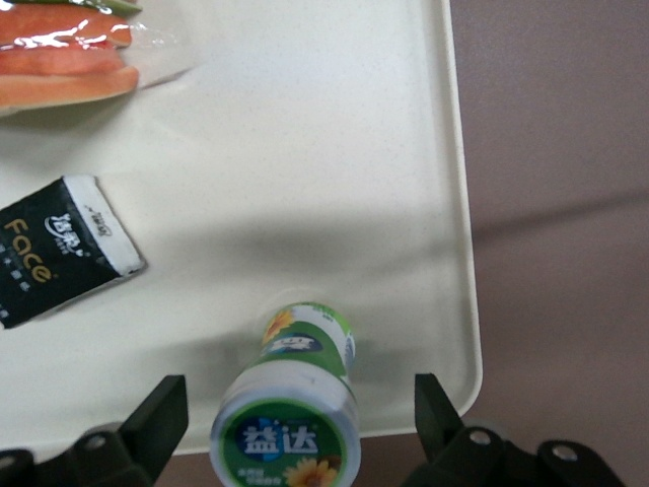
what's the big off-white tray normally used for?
It's used for holding or carrying items.
How far is the green gum at x=294, y=406 from me, looking through this camera? A rough figure will do. Say it as you would aloud.
five inches
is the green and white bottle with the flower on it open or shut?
It's shut.
In this picture, how far from the camera is the point at x=79, y=242? A rough figure will do. Say it as you would aloud.
seven inches
Depth-wise, which is further back, the black packet at x=61, y=249 or the point at x=75, y=310?
the point at x=75, y=310
Assess if the point at x=266, y=78 is at a larger distance from the camera than the point at x=160, y=412. True or false?
true
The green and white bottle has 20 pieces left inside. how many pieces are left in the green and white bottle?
20 pieces
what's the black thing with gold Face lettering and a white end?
a pack of tissues
